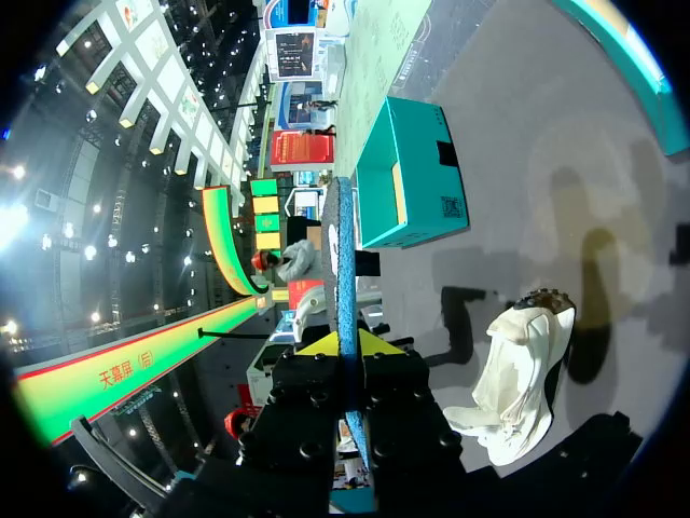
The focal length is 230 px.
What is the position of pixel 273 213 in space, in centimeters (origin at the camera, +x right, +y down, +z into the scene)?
(-259.4, -119.2, 739.0)

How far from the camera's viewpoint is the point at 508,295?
11.95 inches

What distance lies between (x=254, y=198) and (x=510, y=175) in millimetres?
8073

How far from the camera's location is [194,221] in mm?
6046

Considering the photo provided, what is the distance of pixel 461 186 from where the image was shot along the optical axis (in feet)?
1.369

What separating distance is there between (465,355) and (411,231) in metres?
0.296

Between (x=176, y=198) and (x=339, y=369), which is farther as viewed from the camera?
(x=176, y=198)

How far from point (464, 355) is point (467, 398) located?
0.345 ft

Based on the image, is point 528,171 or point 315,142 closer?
point 528,171

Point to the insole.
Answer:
(340,258)

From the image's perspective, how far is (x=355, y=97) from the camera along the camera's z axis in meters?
4.032

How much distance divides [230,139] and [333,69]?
473.2 centimetres

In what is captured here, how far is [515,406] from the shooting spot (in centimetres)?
15.2

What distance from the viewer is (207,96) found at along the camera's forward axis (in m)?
5.366

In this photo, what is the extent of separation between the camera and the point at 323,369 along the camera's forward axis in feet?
0.260

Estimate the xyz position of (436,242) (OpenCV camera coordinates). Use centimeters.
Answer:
(21.6, -1.5, 54.5)

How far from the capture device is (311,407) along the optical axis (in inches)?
2.58

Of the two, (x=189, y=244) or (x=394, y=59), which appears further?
(x=189, y=244)
